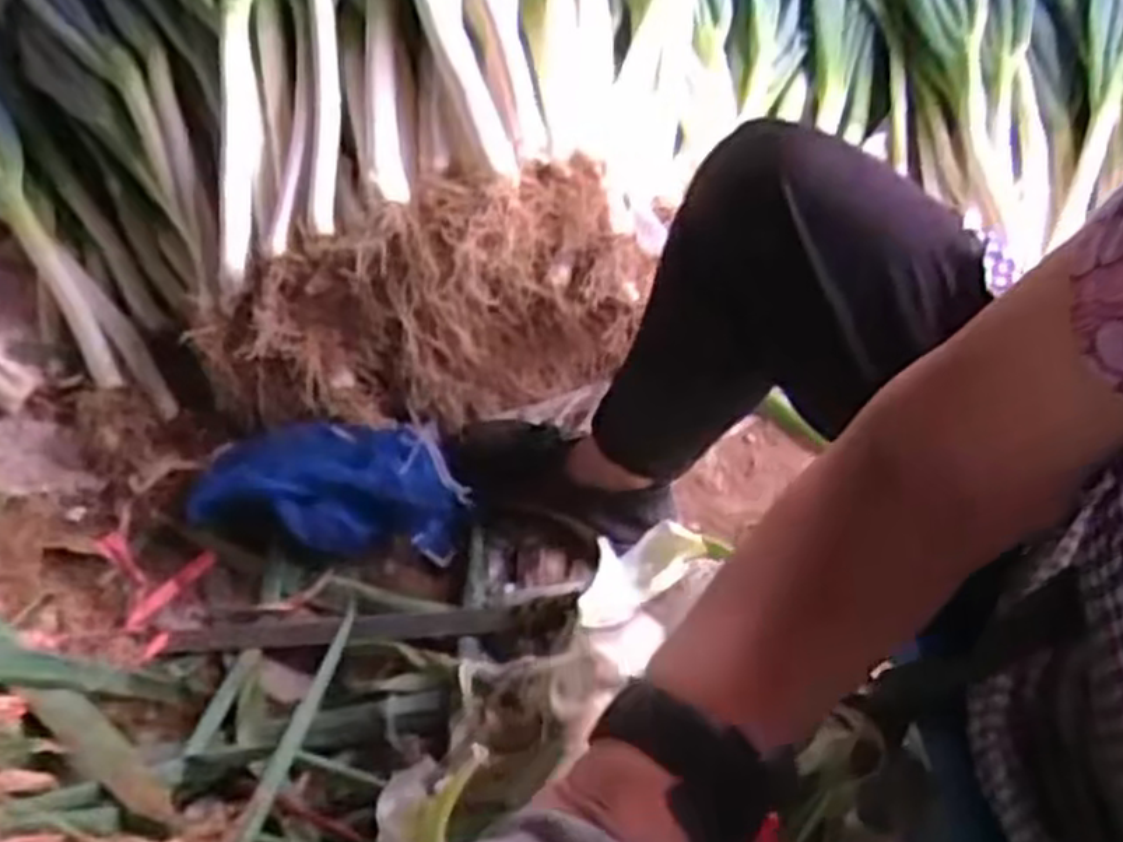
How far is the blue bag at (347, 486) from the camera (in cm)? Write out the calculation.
Edge pixels: (190, 489), (474, 503)
Actual size ≈ 25.2 cm
Size in pixels = √((474 - 190)² + (503 - 489)²) = 284 px
Focal length ≈ 1030 px
Depth = focal length × actual size / size in pixels = 1030 × 25.2 / 284 = 91.4 cm
